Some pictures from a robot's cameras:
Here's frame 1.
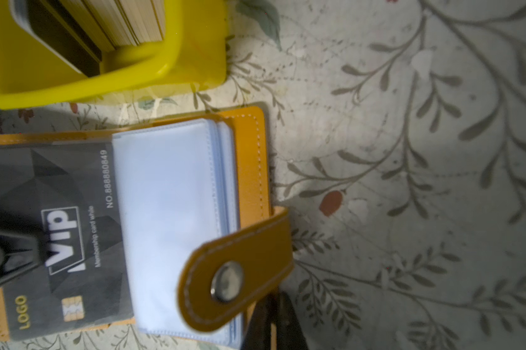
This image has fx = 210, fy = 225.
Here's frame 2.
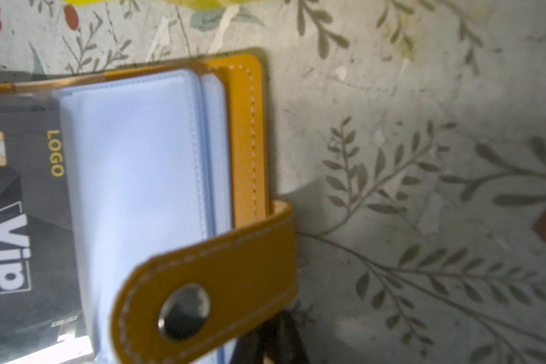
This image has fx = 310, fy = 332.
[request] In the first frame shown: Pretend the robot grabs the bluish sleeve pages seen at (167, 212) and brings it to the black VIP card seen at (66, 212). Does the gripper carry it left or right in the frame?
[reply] Left
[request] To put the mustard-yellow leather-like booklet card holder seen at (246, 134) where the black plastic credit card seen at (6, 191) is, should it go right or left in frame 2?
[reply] Left
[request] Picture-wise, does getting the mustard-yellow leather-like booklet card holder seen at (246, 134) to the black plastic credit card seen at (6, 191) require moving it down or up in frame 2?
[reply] Down
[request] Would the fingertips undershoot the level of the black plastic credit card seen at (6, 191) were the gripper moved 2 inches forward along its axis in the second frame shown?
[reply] No
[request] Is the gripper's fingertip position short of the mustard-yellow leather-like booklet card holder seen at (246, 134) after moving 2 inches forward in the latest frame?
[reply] No
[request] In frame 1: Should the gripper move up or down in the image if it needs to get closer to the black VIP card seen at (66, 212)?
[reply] Up
